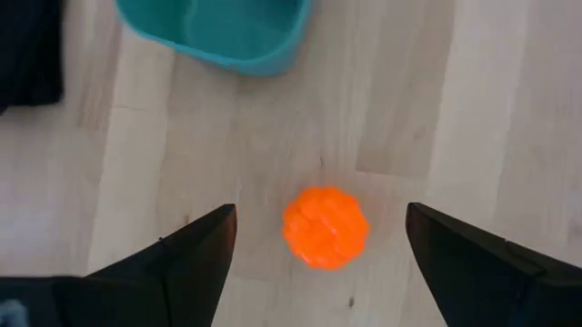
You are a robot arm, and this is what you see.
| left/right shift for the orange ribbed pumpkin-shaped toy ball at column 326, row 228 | right: 1 centimeter |
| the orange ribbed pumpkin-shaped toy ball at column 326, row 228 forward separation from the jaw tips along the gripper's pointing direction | 7 centimeters |
